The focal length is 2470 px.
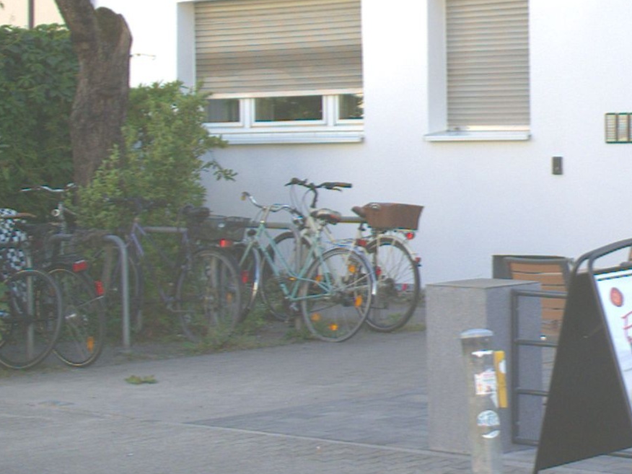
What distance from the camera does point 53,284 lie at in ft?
54.4

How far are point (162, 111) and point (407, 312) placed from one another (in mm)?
4449

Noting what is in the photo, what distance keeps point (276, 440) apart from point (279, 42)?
11430 mm

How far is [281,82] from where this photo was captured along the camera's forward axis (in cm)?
2405

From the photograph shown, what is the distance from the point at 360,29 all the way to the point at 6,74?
176 inches

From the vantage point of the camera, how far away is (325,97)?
23.5 m

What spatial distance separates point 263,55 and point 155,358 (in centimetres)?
749

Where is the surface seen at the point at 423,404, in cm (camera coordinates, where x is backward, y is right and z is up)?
(-1423, 62, -96)

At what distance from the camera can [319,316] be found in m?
18.0

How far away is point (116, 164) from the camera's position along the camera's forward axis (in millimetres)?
18774

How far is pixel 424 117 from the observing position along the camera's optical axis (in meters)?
22.3

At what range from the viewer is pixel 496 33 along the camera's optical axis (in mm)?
21892

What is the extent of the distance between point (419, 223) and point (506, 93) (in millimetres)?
3820

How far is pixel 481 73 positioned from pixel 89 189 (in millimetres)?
3876

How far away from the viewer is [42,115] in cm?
1994

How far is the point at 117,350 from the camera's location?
16389 millimetres

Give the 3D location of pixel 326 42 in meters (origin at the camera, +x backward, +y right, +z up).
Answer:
(-23.53, 0.10, 1.84)

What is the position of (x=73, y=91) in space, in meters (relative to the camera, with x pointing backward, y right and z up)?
(-20.22, -1.97, 1.17)
